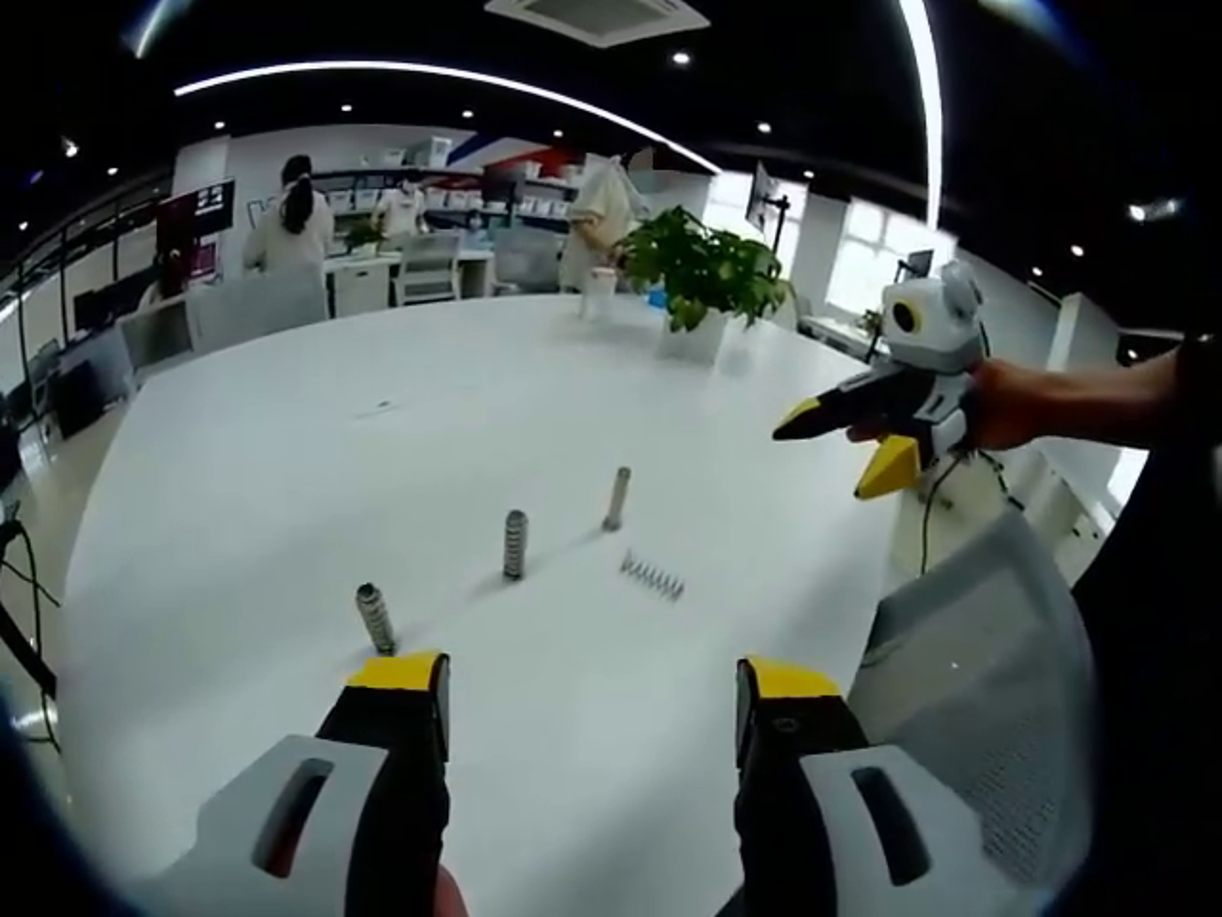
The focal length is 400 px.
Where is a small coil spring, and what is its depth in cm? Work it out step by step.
Location: (642, 572)
Endpoints: (622, 559), (682, 593)
Apparent span = sqrt((682 - 622)^2 + (593 - 559)^2) = 69 px
True span ≈ 5.5 cm
Depth = focal length * true span / apparent span = 400 * 5.5 / 69 = 31.9 cm
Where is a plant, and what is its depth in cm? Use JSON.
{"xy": [711, 268], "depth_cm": 71.2}
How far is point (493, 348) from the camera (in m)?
0.715
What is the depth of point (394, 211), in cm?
305.2
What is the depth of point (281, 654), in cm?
18.3
